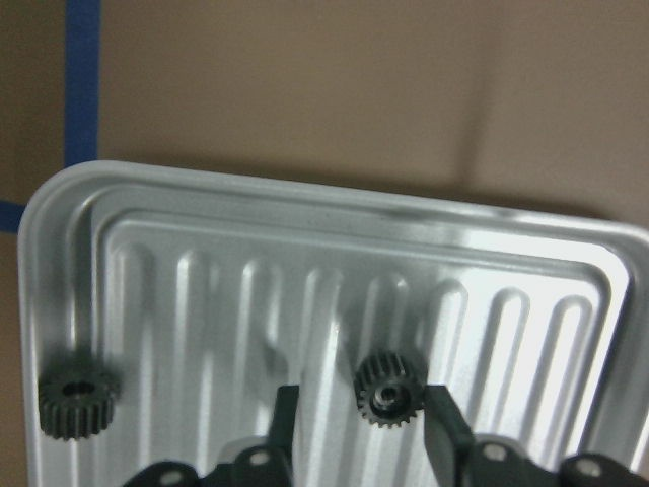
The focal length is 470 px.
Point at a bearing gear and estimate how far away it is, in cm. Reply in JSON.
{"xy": [388, 390], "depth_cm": 14.9}
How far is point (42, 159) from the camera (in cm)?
14.3
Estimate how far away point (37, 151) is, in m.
0.143
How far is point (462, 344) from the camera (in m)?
0.156
